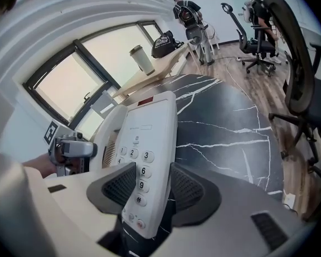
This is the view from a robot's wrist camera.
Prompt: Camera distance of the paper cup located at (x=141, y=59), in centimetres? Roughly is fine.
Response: ~40 cm

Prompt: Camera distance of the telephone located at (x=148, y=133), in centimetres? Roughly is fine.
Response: ~11 cm

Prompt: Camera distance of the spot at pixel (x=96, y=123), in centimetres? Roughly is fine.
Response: ~101 cm

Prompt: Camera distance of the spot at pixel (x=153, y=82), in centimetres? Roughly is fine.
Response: ~43 cm

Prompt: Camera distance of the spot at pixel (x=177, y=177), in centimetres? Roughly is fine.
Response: ~8 cm

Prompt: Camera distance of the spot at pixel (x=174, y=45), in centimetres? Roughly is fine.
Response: ~69 cm

